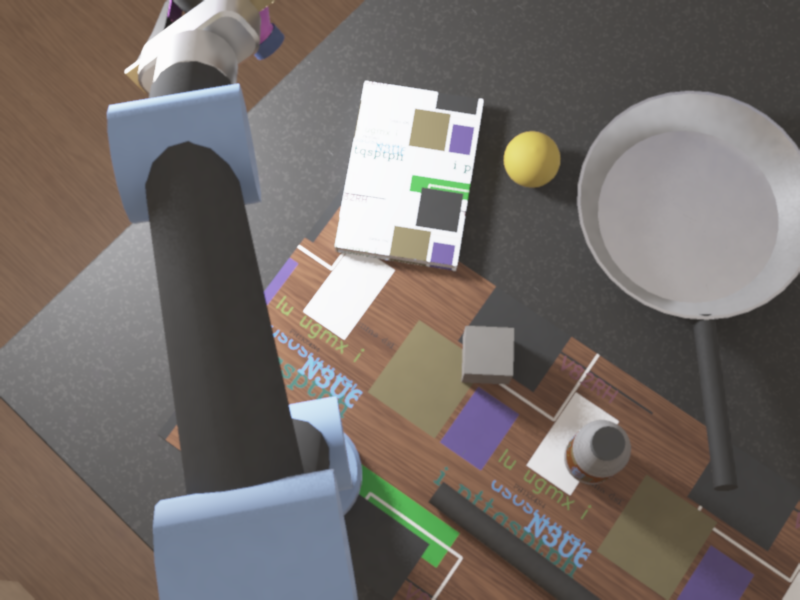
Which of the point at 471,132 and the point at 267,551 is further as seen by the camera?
the point at 471,132

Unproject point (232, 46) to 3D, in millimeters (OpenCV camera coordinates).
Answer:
(-121, -183, 894)

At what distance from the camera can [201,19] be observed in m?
0.890

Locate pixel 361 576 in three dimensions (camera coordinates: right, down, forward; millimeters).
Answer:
(-37, 265, 1190)

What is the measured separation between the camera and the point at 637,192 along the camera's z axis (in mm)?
1284

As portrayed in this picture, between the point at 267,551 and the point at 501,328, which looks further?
the point at 501,328

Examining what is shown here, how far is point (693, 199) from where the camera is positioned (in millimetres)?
1282

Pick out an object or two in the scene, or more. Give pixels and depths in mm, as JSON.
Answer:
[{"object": "pan", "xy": [695, 222], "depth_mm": 1276}, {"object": "bottle", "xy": [597, 452], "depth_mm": 1111}]

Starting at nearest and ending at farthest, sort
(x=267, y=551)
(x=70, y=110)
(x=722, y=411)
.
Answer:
(x=267, y=551) → (x=722, y=411) → (x=70, y=110)

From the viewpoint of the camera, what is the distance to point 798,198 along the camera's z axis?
1256 millimetres

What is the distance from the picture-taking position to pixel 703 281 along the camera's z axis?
1.260 meters

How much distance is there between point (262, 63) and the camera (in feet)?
7.254

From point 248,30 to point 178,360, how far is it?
322mm

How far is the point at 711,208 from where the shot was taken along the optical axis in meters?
1.279

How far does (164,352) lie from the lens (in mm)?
1245

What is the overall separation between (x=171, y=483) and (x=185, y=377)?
59.5cm

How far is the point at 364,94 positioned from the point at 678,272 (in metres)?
0.372

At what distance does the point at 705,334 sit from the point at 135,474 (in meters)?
0.572
